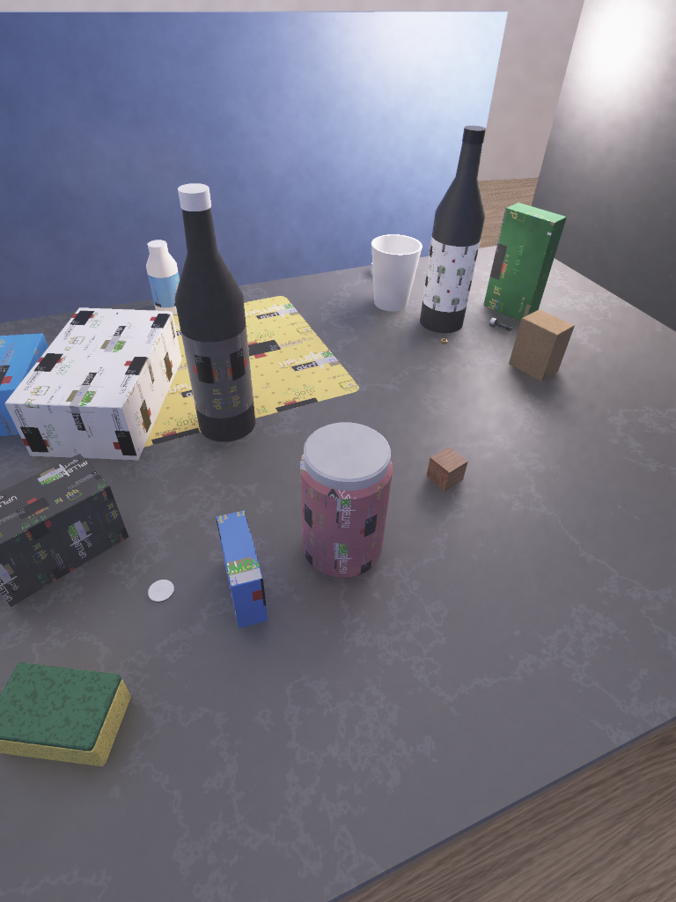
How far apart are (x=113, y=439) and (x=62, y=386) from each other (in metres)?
0.086

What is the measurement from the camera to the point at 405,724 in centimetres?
45.6

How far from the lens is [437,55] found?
115.3 cm

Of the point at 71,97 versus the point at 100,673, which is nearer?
the point at 100,673

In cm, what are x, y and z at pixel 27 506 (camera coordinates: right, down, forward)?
(-29.4, 5.3, 51.3)

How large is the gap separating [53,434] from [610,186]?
40.64 inches

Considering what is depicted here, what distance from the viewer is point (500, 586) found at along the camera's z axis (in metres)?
0.559

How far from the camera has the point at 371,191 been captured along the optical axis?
50.71 inches

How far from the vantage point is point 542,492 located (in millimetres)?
658

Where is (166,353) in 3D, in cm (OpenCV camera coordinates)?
(-24.5, -13.9, 77.3)

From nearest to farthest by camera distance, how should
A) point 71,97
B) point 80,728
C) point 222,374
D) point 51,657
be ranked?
point 80,728
point 51,657
point 222,374
point 71,97

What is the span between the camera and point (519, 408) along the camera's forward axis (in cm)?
78.0

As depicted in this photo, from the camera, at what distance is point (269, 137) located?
44.40 inches

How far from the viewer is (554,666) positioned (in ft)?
1.631

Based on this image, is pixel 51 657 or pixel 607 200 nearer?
pixel 51 657

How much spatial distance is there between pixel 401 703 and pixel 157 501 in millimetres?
350

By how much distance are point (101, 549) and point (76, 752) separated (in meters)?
0.212

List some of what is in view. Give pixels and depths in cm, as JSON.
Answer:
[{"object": "coin", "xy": [161, 590], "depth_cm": 54.2}, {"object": "jar", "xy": [344, 498], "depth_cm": 47.3}]
